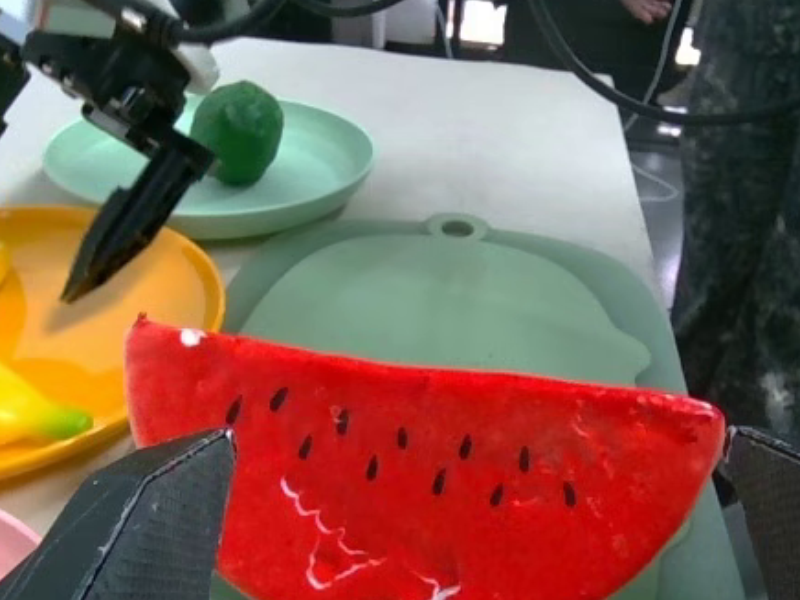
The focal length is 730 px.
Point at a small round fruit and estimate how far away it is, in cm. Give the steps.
Location: (235, 131)
Edge pixels: (200, 104), (272, 158)
Span in pixels = sqrt((272 - 200)**2 + (158 - 104)**2) = 90 px
True span ~ 4.9 cm
Depth = focal length * true span / span in pixels = 730 * 4.9 / 90 = 39.7 cm
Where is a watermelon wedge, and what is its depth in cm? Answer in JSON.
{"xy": [419, 505], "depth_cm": 18.8}
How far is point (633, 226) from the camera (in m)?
0.440
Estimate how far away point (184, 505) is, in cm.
8.3
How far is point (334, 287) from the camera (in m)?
0.354
